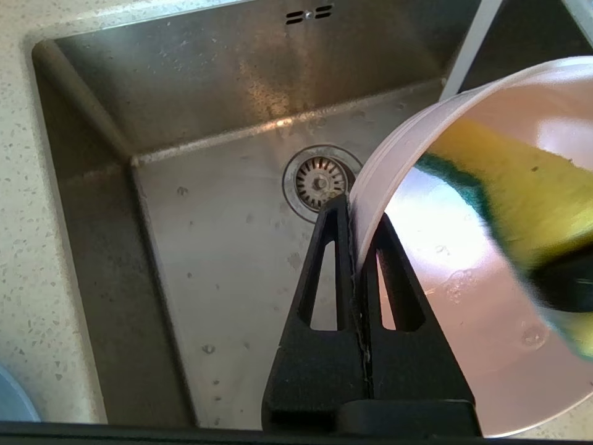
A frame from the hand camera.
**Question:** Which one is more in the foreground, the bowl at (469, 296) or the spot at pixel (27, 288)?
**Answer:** the bowl at (469, 296)

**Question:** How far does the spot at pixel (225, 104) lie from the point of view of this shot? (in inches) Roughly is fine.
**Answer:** about 19 inches

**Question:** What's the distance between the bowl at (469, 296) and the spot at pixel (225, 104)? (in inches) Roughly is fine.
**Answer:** about 15 inches

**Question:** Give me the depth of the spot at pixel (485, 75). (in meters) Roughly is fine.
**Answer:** about 0.49 meters

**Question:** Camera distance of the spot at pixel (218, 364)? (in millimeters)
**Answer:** about 456 millimeters

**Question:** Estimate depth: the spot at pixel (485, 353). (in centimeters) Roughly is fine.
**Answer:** about 17 centimeters

